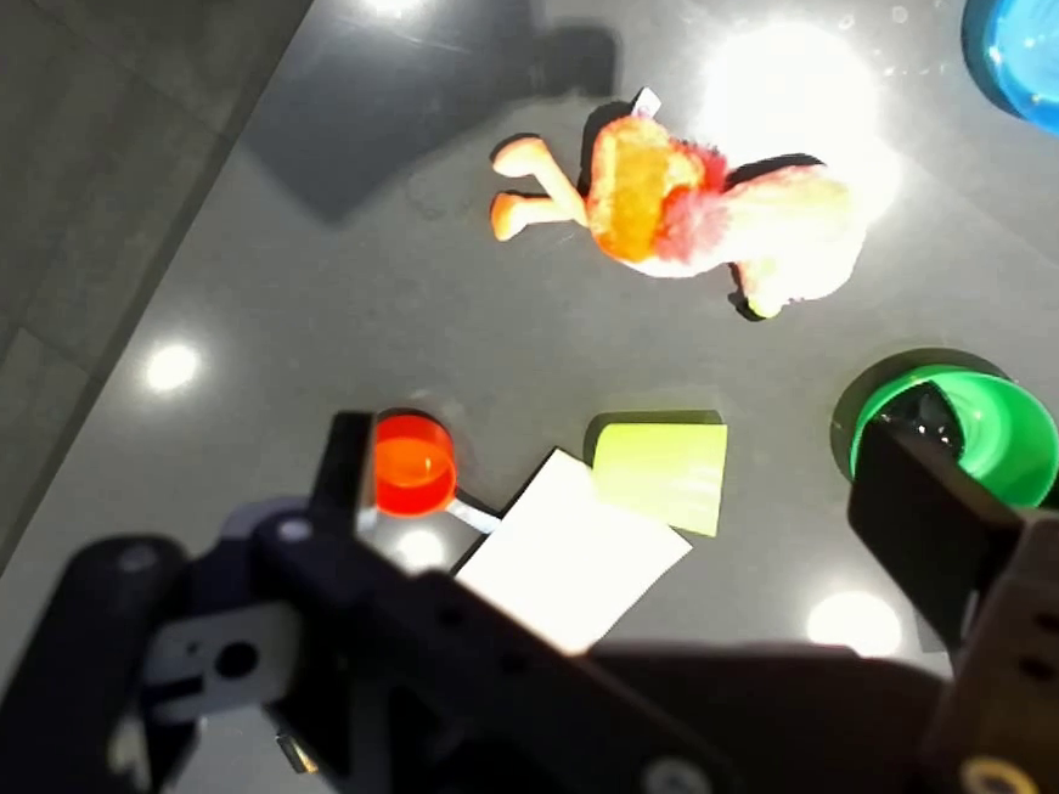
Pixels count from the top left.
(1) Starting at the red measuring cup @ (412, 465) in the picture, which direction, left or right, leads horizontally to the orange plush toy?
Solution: right
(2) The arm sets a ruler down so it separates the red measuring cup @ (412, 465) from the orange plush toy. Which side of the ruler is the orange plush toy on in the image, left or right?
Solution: right
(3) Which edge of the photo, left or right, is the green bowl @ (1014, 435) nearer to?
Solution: right
